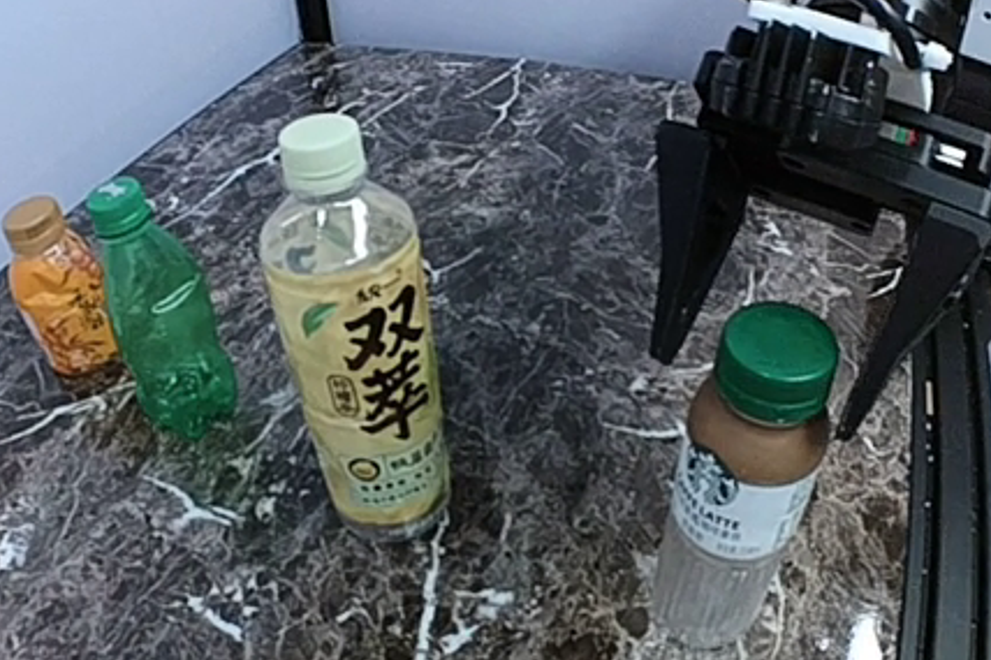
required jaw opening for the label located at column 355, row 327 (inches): 2.3
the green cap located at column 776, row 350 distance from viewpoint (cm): 23.8
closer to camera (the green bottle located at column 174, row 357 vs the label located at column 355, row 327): label
